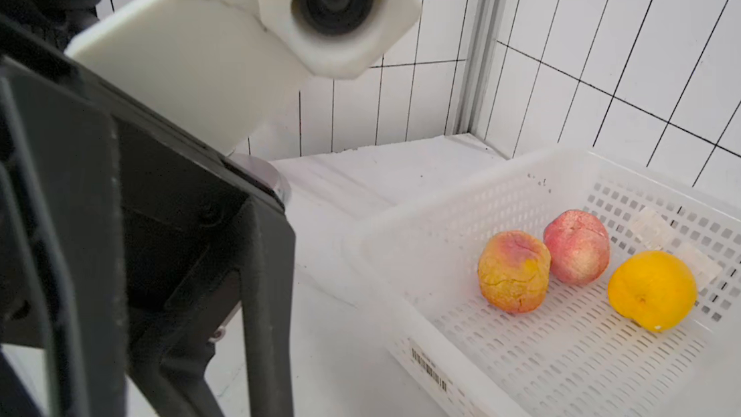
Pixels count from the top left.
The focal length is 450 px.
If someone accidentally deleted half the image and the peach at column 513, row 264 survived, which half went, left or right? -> Left
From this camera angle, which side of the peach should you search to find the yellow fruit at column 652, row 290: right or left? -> Right
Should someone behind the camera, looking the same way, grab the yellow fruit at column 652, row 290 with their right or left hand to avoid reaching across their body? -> Right
